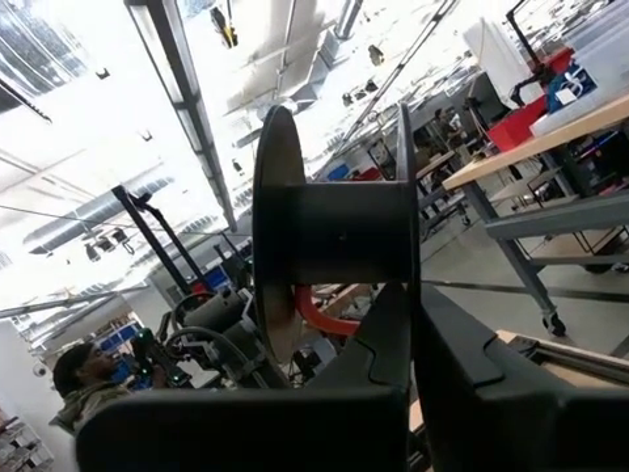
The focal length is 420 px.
In the end effector frame, the vertical misalignment between the approach axis and the black spool @ (334, 236) is 1.2 cm up.
From the hand's current position, the black spool @ (334, 236) is to the left.
The approach-axis offset between the TCP and the black spool @ (334, 236) is 1.6 cm.
